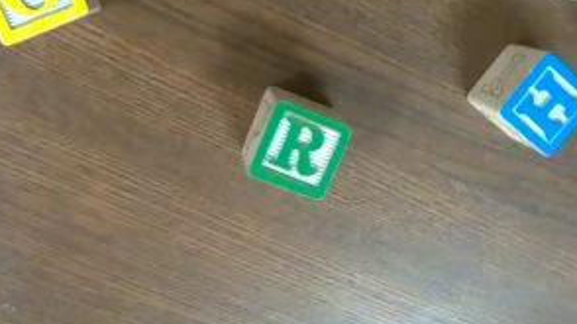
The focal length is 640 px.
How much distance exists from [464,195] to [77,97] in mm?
166

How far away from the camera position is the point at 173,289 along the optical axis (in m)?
0.27

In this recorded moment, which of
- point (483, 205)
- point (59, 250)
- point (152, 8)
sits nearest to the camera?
point (152, 8)

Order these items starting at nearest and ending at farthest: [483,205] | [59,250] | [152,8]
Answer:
[152,8] < [59,250] < [483,205]

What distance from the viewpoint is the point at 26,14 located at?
205 millimetres

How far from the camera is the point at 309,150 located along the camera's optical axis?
0.23 metres

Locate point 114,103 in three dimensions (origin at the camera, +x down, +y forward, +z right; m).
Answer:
(-0.023, 0.247, -0.067)

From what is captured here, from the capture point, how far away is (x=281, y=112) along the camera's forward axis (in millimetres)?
226

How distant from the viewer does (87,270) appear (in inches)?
10.39

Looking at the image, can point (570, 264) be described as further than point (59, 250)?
Yes

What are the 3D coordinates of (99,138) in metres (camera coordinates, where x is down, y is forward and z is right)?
(-0.009, 0.250, -0.074)

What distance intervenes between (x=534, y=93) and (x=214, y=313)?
0.520 ft

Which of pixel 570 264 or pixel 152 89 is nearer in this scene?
pixel 152 89

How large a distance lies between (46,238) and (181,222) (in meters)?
0.05

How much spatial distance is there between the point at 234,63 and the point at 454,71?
0.298 ft

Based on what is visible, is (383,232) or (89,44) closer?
(89,44)

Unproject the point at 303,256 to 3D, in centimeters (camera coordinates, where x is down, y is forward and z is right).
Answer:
(4.0, 27.6, 0.6)

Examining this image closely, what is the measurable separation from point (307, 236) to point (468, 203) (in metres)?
0.07

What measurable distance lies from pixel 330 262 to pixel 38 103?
13.6 centimetres

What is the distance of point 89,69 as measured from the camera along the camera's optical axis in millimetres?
242

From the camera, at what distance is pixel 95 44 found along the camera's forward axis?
0.786 ft

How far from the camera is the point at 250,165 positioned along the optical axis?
230 millimetres

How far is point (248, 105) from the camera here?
0.834 ft
